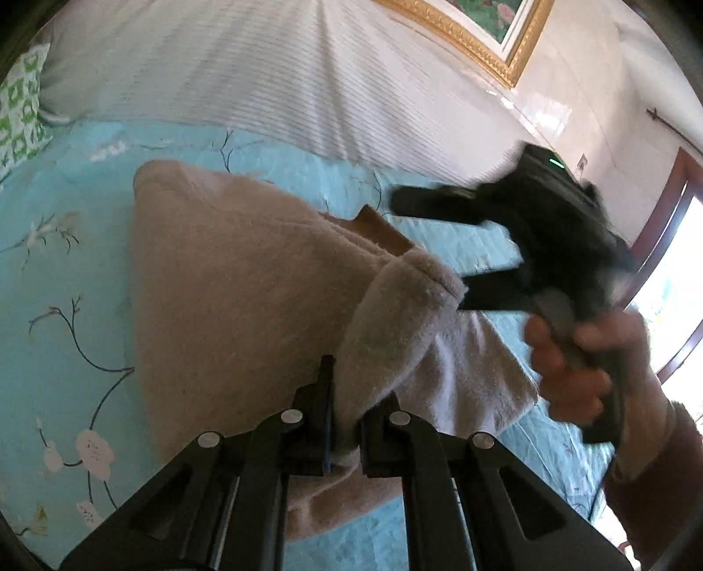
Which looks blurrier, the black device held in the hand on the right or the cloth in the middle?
the black handheld device
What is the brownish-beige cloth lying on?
a blue floral bed sheet
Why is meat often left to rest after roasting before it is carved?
Resting lets the juices settle back into the meat so that fewer run out when it is cut.
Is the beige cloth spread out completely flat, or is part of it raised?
Part of the cloth is raised and bunched up between the gripper's fingers.
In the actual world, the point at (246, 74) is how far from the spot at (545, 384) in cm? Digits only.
54.4
